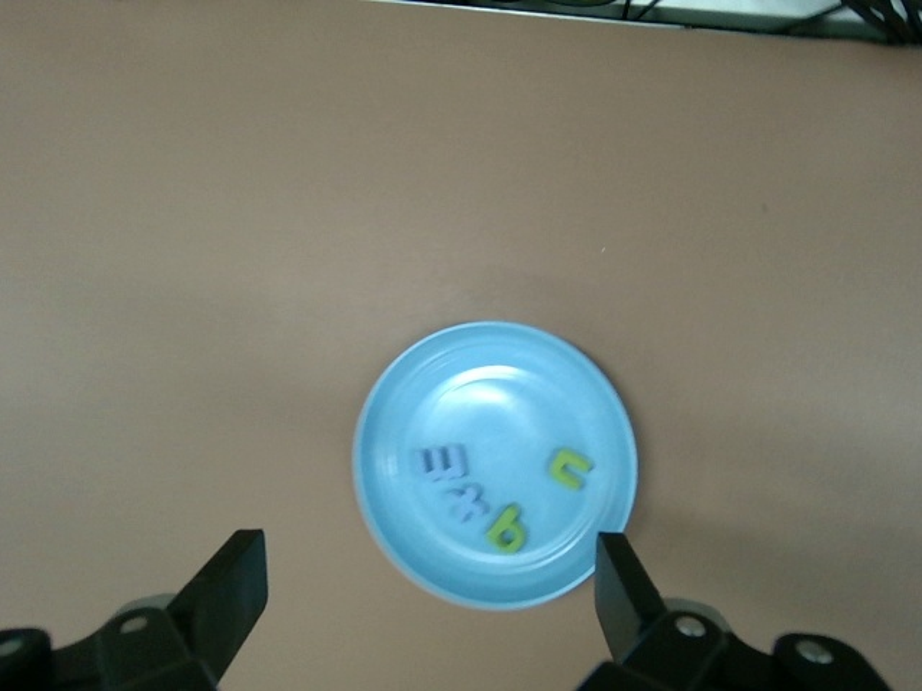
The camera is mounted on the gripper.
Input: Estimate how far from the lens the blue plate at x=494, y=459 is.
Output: Close to 40.8cm.
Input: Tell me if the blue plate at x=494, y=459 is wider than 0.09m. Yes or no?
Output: Yes.
